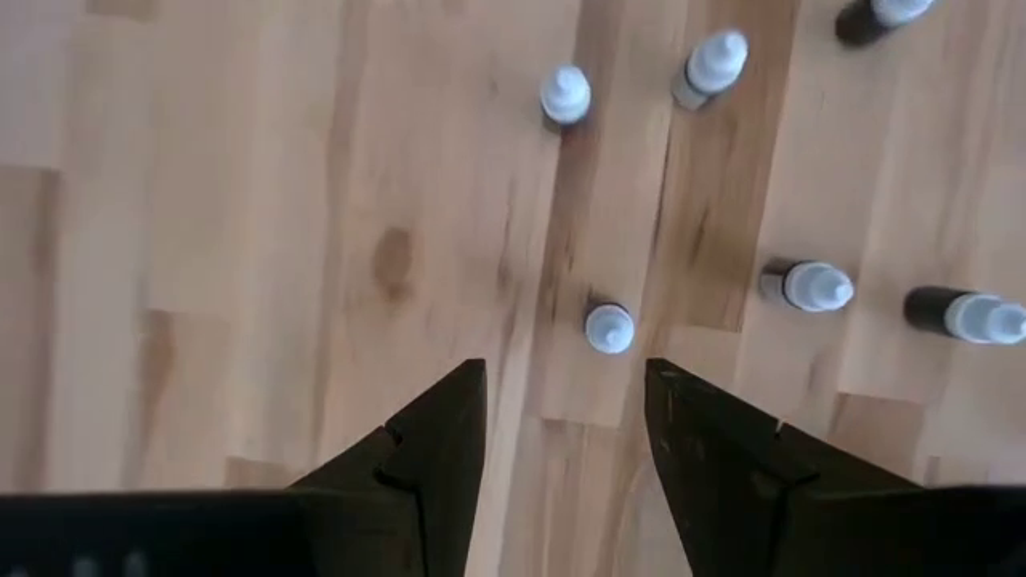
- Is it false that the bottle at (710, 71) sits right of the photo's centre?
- No
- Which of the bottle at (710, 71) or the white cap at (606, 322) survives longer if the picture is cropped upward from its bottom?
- The bottle
